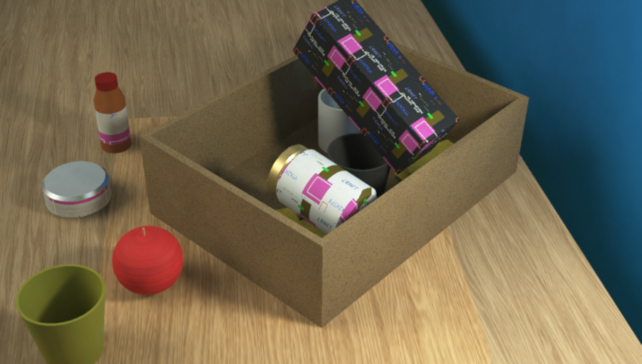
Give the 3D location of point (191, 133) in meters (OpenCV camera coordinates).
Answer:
(-0.165, -0.061, 1.122)

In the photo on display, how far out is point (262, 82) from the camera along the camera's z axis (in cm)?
118.5

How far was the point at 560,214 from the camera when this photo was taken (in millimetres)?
1341

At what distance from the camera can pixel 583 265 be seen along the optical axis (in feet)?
3.491

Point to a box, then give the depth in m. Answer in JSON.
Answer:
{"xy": [374, 83], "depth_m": 1.036}

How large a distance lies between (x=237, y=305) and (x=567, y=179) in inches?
22.35

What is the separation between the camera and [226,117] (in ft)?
3.808

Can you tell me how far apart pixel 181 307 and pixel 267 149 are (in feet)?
1.056

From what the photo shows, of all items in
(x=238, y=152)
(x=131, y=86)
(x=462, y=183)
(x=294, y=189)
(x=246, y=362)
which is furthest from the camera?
(x=131, y=86)

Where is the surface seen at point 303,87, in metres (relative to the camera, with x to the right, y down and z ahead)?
(-0.024, -0.135, 1.260)

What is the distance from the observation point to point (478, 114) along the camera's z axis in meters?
1.204

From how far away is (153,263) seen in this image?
973 millimetres

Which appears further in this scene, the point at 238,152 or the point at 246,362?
the point at 238,152

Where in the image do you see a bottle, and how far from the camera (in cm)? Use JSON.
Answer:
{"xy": [111, 114], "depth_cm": 120.6}

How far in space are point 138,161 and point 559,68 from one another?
0.624 m

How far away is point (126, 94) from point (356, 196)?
0.543m

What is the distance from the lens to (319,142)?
4.106ft

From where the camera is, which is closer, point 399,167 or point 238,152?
point 399,167

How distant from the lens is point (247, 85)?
1.166 meters
